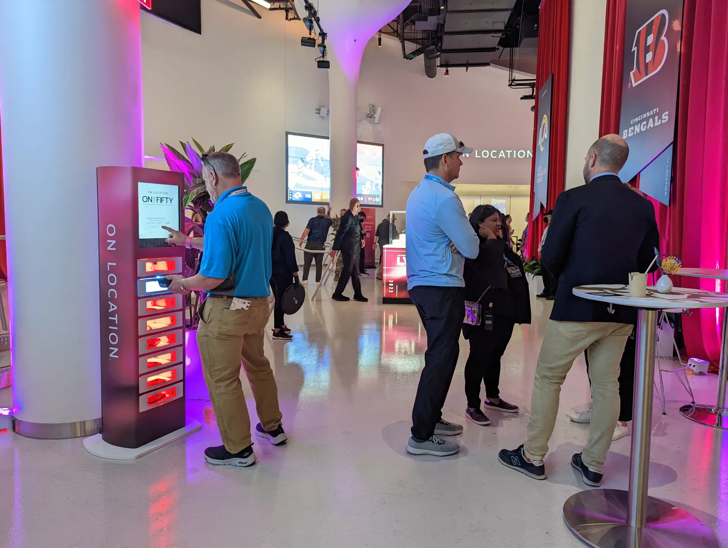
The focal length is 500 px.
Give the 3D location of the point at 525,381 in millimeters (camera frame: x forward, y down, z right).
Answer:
(3920, 843, 1268)

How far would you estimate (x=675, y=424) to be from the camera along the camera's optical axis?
10.2ft

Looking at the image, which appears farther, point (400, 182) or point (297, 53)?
point (400, 182)

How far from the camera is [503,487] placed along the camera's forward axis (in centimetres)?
230

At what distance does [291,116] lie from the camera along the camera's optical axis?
13.0 meters

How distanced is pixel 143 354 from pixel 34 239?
2.81ft

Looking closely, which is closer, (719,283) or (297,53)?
(719,283)

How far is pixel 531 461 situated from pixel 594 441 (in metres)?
0.30

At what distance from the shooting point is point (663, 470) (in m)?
2.50

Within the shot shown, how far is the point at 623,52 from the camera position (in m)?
5.73

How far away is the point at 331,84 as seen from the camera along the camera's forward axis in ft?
36.8

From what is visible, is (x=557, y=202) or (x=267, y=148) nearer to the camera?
(x=557, y=202)

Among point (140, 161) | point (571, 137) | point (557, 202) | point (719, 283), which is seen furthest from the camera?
point (571, 137)

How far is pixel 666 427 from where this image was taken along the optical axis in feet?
10.0

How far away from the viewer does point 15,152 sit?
2.64 m

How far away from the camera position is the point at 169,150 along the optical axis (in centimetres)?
351

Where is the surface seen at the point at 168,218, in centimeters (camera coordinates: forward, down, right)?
(271, -30, -106)

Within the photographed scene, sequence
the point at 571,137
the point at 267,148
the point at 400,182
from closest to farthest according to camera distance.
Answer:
the point at 571,137 < the point at 267,148 < the point at 400,182

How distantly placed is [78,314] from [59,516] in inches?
42.3

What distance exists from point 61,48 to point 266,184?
1016cm

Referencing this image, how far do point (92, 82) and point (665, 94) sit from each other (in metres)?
4.77

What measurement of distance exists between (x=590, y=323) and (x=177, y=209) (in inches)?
85.5

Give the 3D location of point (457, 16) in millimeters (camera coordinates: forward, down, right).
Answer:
(10508, -5413, 1963)
